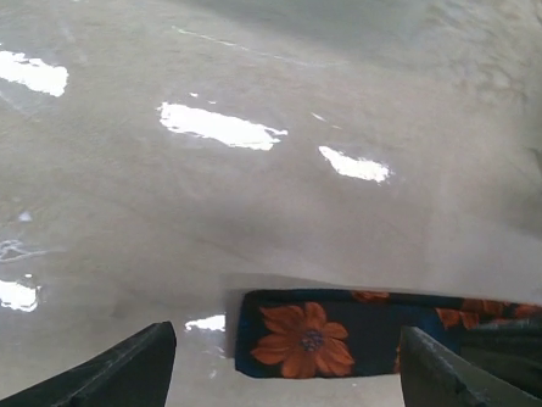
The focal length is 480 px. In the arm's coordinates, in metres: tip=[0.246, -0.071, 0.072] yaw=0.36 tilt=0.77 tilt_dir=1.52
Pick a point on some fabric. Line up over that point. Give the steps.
Fabric: at (296, 333)
Spot straight below the gripper: (246, 301)
Offset right in the picture ≈ 0.019 m
Offset up in the picture ≈ -0.014 m
Picture right, in the arm's axes = (cos(yaw), sin(yaw)) = (cos(0.36), sin(0.36)) = (0.936, 0.352)
Picture up, in the arm's axes = (-sin(yaw), cos(yaw)) = (-0.352, 0.936)
Move = offset right × picture right + offset up × picture up = 0.019 × (0.936, 0.352) + (-0.014) × (-0.352, 0.936) = (0.023, -0.006) m
Target = tip + move = (0.246, -0.071) + (0.023, -0.006) = (0.269, -0.077) m
Distance to move = √(0.023² + (-0.006)²) = 0.024 m
Lined up already (within 0.02 m)? 0.024 ≥ 0.02, so no
